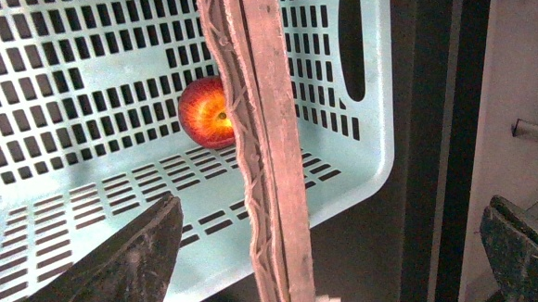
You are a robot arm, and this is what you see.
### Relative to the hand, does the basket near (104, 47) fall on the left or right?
Left, as far as I can tell.

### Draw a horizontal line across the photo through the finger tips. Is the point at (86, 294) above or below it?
The point at (86, 294) appears below the finger tips in the photo.

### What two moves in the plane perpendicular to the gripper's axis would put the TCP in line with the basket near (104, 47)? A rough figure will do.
The gripper should go 20 centimeters to the left and 5 centimeters down.

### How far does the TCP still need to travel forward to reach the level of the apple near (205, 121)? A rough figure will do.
The apple near (205, 121) is 27 centimeters ahead.

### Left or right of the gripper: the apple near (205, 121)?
It's left for the apple near (205, 121).

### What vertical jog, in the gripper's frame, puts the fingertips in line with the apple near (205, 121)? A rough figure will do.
In the gripper's own frame, the vertical correction needed to align with the apple near (205, 121) is 13 centimeters down.

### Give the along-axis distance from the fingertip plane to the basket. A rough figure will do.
28 centimeters more.

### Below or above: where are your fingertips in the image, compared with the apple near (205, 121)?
In the image, the fingertips are below the apple near (205, 121).

